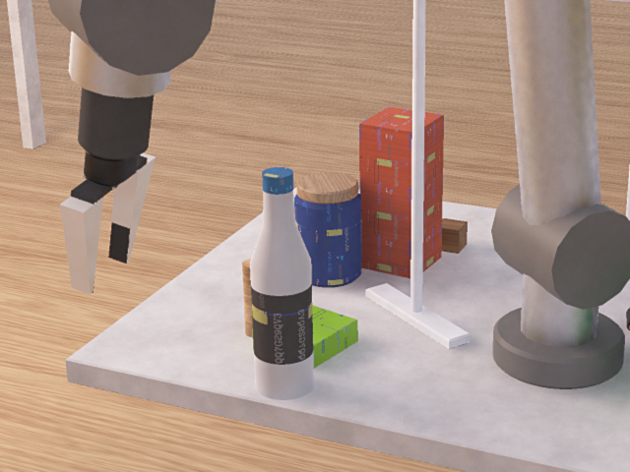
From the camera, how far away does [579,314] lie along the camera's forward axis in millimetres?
1326

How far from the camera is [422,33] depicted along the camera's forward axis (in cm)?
135.1

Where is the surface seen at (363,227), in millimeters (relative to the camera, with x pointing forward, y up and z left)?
(1593, 10, -59)

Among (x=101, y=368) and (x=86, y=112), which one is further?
(x=101, y=368)

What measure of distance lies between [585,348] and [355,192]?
13.62 inches

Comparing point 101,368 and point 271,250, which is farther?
point 101,368

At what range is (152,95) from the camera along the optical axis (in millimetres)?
1046

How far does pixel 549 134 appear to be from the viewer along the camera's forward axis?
124.5 cm

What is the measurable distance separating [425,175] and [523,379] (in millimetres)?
317

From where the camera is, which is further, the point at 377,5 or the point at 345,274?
the point at 377,5

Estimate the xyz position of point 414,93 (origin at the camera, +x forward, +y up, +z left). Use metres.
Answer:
(1.376, 0.148, -0.104)

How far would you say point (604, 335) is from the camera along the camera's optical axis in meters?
1.359

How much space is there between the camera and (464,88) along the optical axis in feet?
15.050

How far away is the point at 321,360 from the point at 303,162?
2.544 m

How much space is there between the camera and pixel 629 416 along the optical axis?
1.277 m

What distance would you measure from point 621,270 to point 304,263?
1.032 ft

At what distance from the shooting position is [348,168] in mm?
3850

